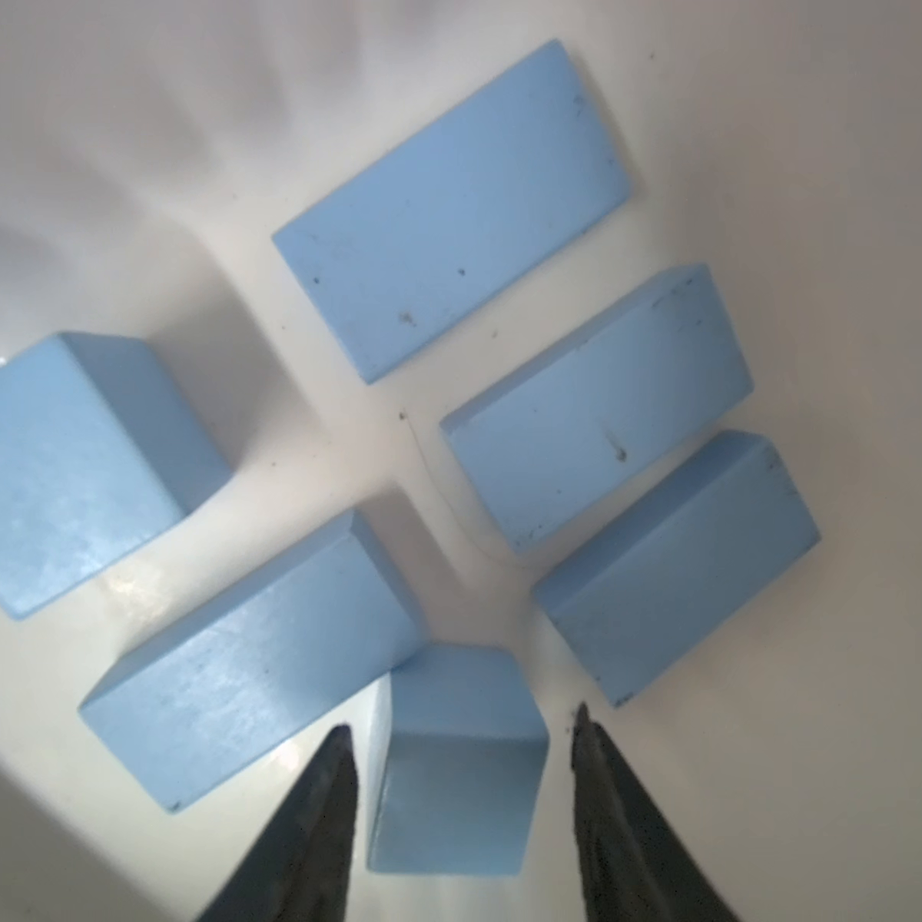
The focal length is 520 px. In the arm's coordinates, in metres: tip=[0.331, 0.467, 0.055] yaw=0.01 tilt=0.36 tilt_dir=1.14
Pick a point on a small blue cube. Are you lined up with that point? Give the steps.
Small blue cube: at (461, 781)
Going straight down, the gripper lands at: (470, 752)
Gap right in the image ~ -0.003 m
Gap up in the image ~ -0.001 m
Image right, in the arm's axes = (cos(yaw), sin(yaw)) = (cos(0.01), sin(0.01)) = (1.000, 0.010)
Image up, in the arm's axes = (-sin(yaw), cos(yaw)) = (-0.010, 1.000)
Move = gap right * image right + gap up * image up = -0.003 * (1.000, 0.010) + (-0.001) * (-0.010, 1.000) = (-0.003, -0.001) m
Target = tip + move = (0.331, 0.467) + (-0.003, -0.001) = (0.328, 0.466) m
Length of the move = sqrt((-0.003)**2 + (-0.001)**2) = 0.003 m
Lined up (within 0.02 m)? 0.003 < 0.02, so yes
